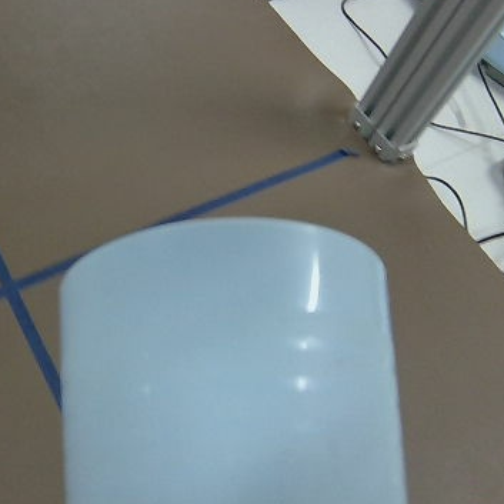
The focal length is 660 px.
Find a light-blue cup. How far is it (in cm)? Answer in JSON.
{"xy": [233, 404], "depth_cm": 10.3}
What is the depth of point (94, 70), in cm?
64.9
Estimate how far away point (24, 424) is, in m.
0.451
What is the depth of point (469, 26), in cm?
51.8
